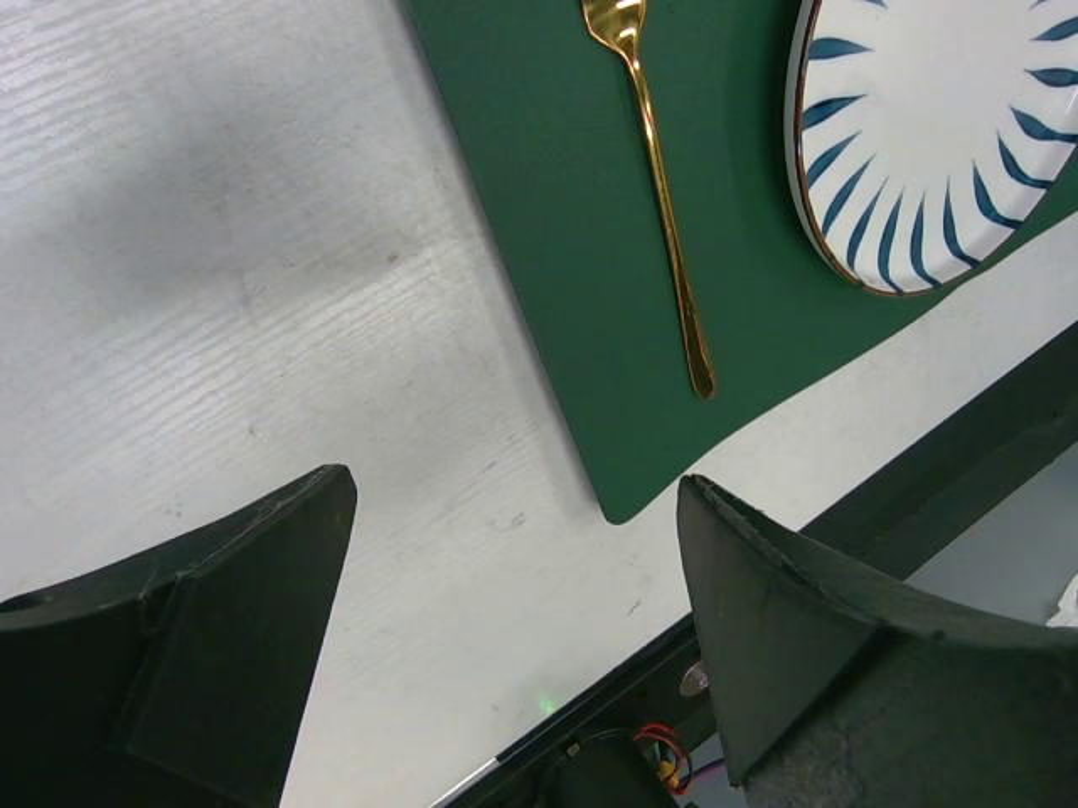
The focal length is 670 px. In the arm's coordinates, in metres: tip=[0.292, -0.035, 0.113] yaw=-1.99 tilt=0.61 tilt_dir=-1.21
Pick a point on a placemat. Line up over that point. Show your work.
Placemat: pixel (541, 108)
Where the gripper would land: (396, 342)
Error right in the picture: about 0.055 m
Error up in the picture: about 0.074 m
Picture right, in the arm's axes = (cos(yaw), sin(yaw)) = (cos(-1.99), sin(-1.99)) = (-0.407, -0.913)
Picture up, in the arm's axes = (-sin(yaw), cos(yaw)) = (0.913, -0.407)
Move = error right * picture right + error up * picture up = 0.055 * (-0.407, -0.913) + 0.074 * (0.913, -0.407) = (0.045, -0.080) m
Target = tip + move = (0.292, -0.035) + (0.045, -0.080) = (0.337, -0.115) m
Distance to move = sqrt(0.045^2 + (-0.080)^2) = 0.092 m
Already lined up (within 0.02 m)? 0.092 >= 0.02, so no
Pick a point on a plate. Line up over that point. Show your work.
Plate: pixel (933, 110)
Where the gripper would land: (396, 342)
Error right in the picture: about 0.244 m
Error up in the picture: about 0.071 m
Picture right, in the arm's axes = (cos(yaw), sin(yaw)) = (cos(-1.99), sin(-1.99)) = (-0.407, -0.913)
Picture up, in the arm's axes = (-sin(yaw), cos(yaw)) = (0.913, -0.407)
Move = error right * picture right + error up * picture up = 0.244 * (-0.407, -0.913) + 0.071 * (0.913, -0.407) = (-0.034, -0.252) m
Target = tip + move = (0.292, -0.035) + (-0.034, -0.252) = (0.258, -0.287) m
Distance to move = sqrt((-0.034)^2 + (-0.252)^2) = 0.254 m
Already lined up (within 0.02 m)? 0.254 >= 0.02, so no
